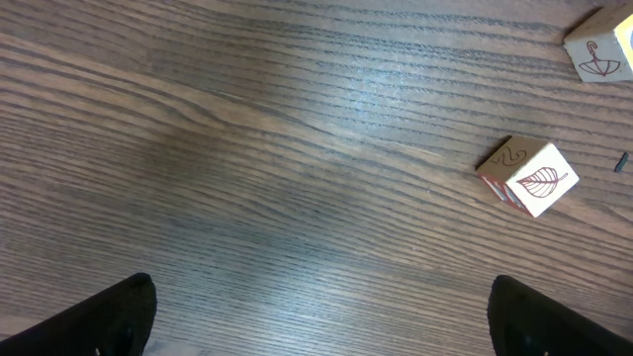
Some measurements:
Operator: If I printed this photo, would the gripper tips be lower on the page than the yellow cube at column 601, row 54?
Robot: Yes.
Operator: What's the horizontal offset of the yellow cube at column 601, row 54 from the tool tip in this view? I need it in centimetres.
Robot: That's 14.6 cm to the right.
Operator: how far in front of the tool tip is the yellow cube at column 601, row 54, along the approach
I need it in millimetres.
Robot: Around 104 mm to go.
